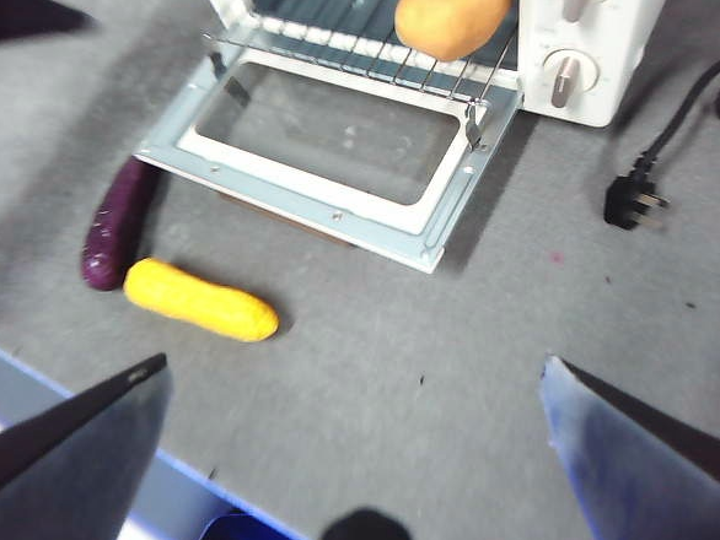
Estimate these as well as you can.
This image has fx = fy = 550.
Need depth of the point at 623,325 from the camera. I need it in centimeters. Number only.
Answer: 37.8
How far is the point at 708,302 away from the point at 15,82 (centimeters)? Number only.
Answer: 72.6
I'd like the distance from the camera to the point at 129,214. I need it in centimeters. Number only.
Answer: 48.3
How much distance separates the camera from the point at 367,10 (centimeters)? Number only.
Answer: 49.2
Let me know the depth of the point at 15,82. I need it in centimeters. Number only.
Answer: 64.0
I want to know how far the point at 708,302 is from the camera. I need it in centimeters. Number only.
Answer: 37.2
